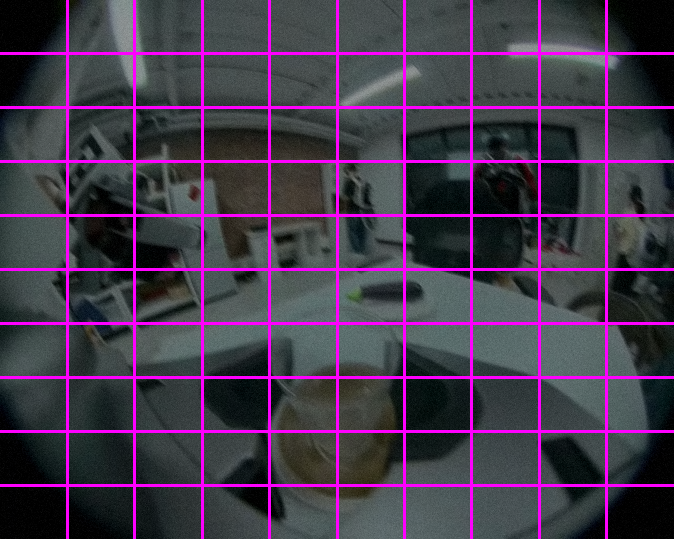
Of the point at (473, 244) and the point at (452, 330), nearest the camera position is the point at (452, 330).
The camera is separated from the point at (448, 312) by 11 inches.
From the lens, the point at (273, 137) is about 93 inches away.
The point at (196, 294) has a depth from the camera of 64 inches.
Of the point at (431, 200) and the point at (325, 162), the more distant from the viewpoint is the point at (325, 162).
